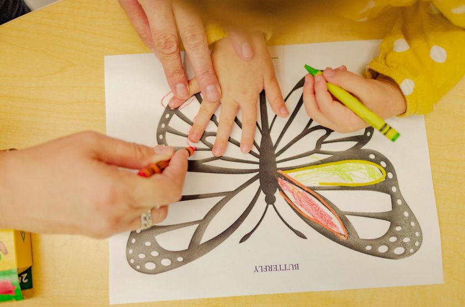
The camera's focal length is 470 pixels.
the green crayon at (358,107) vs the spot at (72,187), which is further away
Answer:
the green crayon at (358,107)
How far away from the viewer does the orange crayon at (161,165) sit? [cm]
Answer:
35.3 cm
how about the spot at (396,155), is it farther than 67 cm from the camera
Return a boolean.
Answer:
false
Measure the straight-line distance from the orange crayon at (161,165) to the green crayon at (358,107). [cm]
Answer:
16.1 cm
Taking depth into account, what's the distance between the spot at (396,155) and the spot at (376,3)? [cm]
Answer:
13.6 cm
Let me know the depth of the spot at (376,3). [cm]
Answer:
40.9 cm
